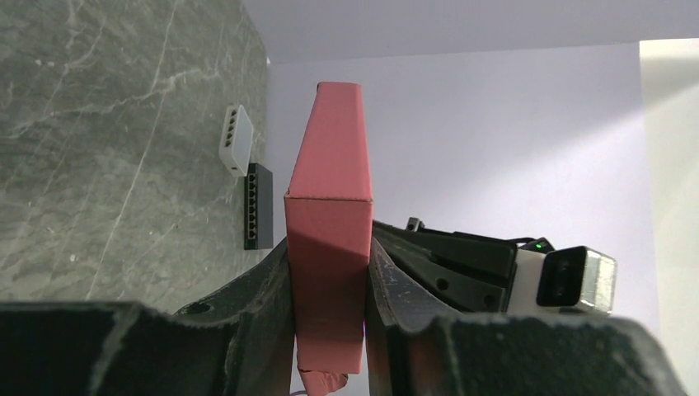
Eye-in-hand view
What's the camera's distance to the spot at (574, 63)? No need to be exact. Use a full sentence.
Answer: From where the picture was taken, the spot at (574, 63) is about 33 in away.
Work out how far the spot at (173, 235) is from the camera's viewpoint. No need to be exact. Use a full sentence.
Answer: The spot at (173, 235) is at a depth of 16 in.
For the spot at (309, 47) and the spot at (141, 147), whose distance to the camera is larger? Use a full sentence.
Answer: Of the spot at (309, 47) and the spot at (141, 147), the more distant from the viewpoint is the spot at (309, 47).
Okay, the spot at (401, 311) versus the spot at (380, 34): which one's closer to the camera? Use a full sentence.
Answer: Weighing the spot at (401, 311) against the spot at (380, 34) for camera distance, the nearer is the spot at (401, 311).
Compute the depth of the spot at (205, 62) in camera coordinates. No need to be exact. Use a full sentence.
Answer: The distance from the camera to the spot at (205, 62) is 20 in.
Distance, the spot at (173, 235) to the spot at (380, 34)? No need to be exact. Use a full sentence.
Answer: As the crow flies, the spot at (173, 235) to the spot at (380, 34) is 24 in.
